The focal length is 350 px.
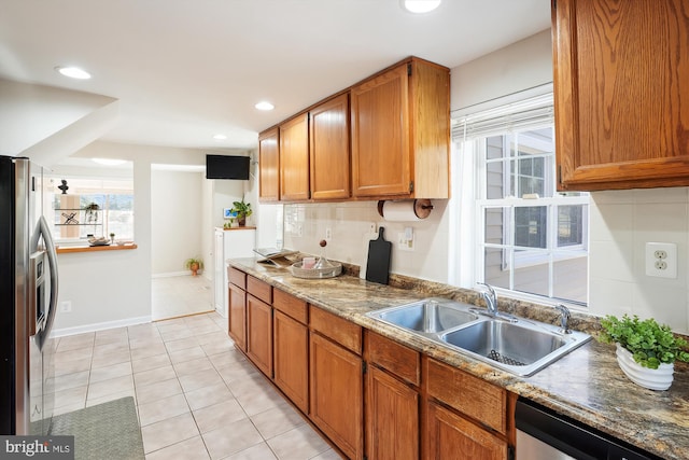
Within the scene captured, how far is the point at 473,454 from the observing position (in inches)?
48.6

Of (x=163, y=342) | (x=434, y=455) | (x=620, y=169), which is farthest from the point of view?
(x=163, y=342)

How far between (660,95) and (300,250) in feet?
9.94

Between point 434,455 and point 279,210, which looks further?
point 279,210

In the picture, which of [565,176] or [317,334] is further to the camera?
[317,334]

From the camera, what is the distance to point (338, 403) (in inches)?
75.7

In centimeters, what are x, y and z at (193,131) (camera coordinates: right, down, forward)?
(-162, -105, 370)

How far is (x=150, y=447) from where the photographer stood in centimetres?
207

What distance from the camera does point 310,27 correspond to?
1.65 metres

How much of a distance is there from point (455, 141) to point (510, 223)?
0.58 meters

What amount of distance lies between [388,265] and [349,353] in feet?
2.69

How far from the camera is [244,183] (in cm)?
510

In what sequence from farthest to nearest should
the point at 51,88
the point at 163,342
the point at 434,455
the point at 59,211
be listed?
the point at 59,211 → the point at 163,342 → the point at 51,88 → the point at 434,455

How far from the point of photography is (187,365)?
317cm

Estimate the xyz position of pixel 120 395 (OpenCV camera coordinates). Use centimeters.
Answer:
(-172, 127, 265)

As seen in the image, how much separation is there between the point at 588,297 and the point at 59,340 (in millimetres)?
4787

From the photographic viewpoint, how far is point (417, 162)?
6.30ft

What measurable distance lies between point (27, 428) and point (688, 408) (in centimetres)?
259

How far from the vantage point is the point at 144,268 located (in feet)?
14.2

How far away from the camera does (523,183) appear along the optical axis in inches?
76.7

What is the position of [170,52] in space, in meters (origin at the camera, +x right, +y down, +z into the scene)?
(-0.95, -0.97, 1.89)

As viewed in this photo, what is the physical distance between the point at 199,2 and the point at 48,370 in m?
2.22

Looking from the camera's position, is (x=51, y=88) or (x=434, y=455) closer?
(x=434, y=455)
